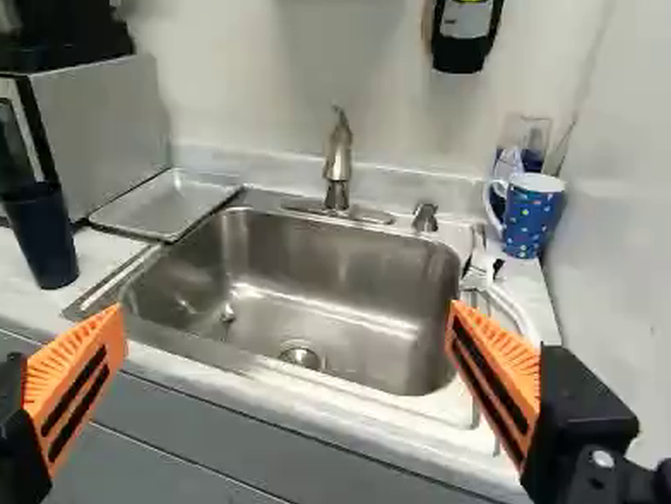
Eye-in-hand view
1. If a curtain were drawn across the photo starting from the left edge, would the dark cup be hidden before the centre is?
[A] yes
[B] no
A
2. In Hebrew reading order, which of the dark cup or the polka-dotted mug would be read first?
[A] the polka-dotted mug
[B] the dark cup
A
